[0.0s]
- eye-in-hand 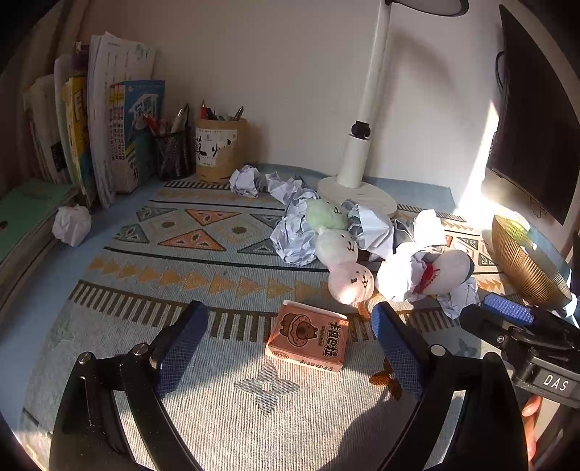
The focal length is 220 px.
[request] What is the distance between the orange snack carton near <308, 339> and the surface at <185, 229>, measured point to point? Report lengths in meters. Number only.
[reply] 0.206
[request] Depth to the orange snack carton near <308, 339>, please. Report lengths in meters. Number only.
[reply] 0.147
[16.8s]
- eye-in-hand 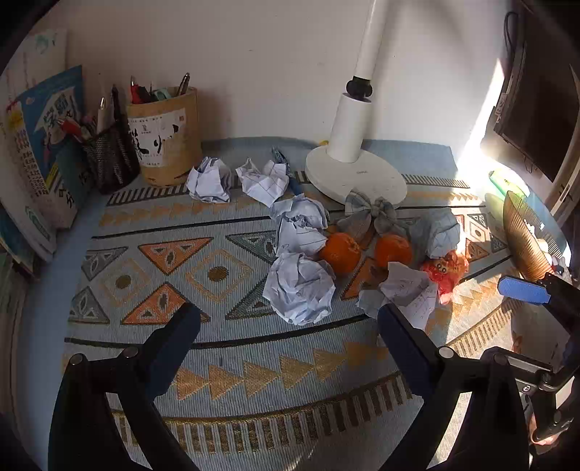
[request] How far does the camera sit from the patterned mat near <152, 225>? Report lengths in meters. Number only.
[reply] 0.220
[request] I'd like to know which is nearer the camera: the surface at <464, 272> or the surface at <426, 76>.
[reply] surface at <464, 272>
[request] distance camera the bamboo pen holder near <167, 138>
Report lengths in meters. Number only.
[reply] 0.213
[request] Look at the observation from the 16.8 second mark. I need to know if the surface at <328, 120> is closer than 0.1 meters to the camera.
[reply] no
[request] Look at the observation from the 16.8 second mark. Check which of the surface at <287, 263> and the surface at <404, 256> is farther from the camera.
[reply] surface at <404, 256>
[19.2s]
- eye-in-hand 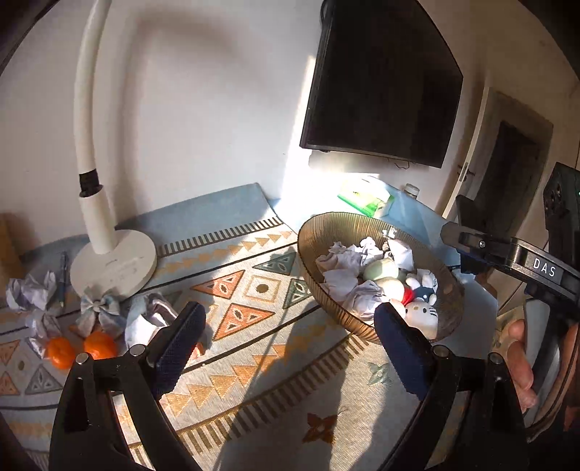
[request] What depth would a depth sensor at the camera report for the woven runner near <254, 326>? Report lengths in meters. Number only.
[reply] 0.254
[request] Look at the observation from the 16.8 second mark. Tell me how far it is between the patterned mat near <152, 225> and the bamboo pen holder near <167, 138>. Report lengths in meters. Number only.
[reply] 0.103
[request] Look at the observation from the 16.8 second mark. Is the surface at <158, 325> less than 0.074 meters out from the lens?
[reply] no
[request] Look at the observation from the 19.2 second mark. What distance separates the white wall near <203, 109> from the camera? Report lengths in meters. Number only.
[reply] 0.316
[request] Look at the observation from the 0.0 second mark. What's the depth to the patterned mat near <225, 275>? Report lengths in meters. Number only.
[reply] 0.213
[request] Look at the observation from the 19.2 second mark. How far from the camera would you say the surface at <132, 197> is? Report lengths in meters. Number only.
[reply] 0.324
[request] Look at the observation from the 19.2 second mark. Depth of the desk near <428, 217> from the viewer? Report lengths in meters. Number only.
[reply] 0.506
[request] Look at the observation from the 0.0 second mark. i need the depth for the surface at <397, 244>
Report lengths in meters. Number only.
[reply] 0.209
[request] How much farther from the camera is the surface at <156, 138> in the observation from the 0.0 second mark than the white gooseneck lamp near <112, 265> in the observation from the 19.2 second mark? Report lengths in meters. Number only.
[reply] 0.090
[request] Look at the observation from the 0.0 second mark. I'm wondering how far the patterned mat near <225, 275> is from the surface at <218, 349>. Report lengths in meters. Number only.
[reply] 0.080
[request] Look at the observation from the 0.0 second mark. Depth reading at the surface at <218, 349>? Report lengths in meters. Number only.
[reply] 0.150
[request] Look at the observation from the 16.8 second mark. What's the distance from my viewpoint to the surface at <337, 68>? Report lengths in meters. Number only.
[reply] 0.260
